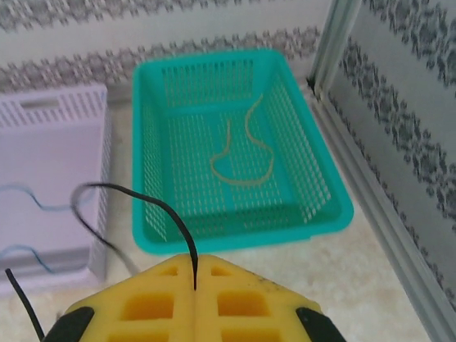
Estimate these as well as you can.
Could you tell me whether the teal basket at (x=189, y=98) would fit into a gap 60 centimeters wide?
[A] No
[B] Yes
B
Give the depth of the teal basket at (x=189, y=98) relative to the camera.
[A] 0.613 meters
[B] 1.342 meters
A
